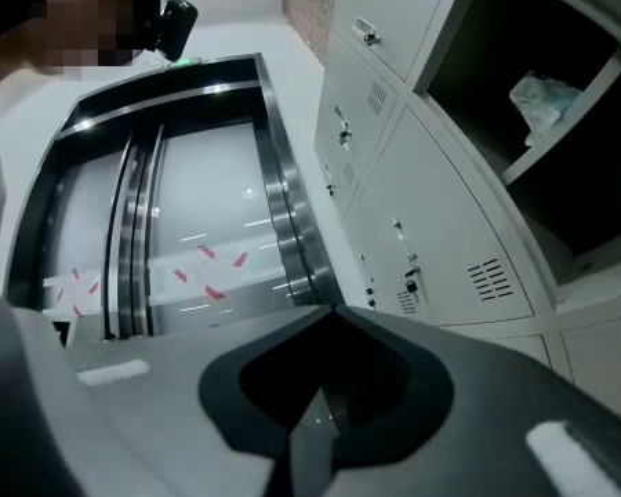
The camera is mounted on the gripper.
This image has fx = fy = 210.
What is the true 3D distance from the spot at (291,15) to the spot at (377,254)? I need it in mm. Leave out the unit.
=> 2978
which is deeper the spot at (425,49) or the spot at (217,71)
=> spot at (217,71)
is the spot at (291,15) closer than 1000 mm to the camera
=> no
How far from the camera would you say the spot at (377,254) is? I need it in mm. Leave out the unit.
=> 624
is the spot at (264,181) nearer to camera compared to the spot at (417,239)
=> no
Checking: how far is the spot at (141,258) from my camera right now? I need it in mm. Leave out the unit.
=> 937
